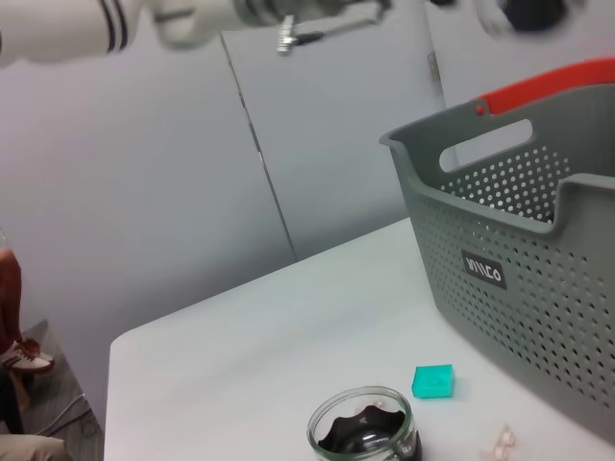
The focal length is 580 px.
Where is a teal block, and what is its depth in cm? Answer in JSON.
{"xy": [434, 381], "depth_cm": 50.6}
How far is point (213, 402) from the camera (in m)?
0.604
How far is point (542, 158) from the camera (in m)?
0.644
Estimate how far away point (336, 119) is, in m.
0.922
